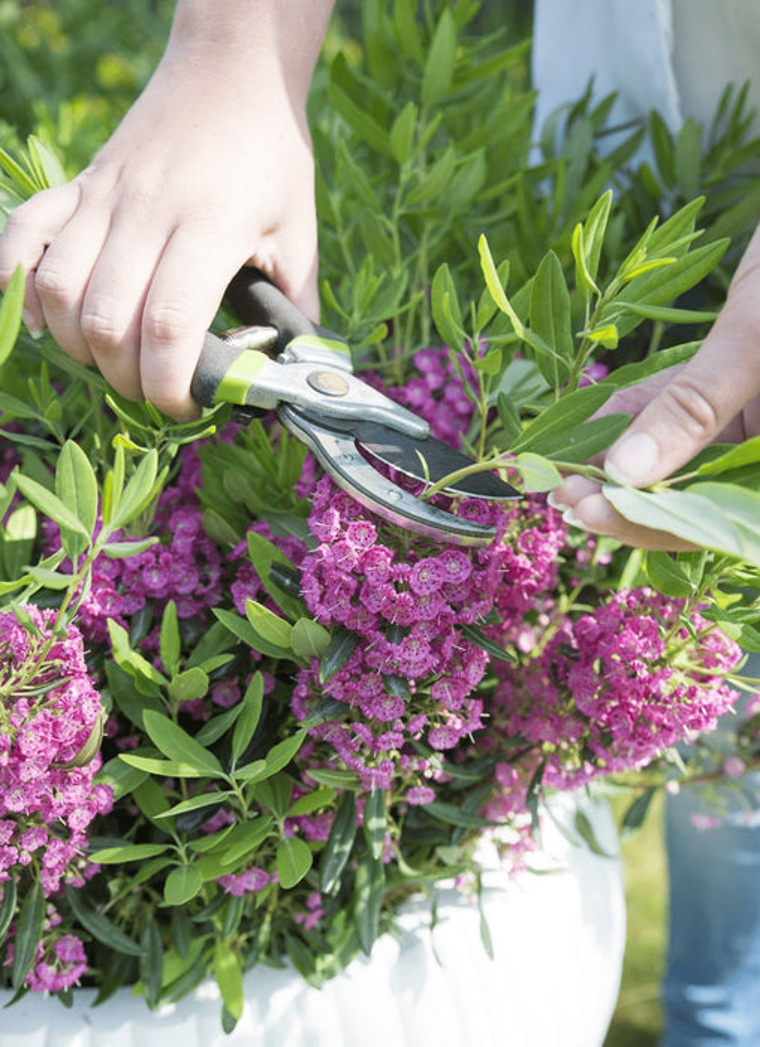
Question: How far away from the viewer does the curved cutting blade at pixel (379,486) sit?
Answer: 56.8 centimeters

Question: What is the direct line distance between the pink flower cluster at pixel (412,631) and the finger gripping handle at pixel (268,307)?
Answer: 15.6 centimeters

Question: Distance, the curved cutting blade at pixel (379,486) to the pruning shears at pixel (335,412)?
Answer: 4.5 centimeters

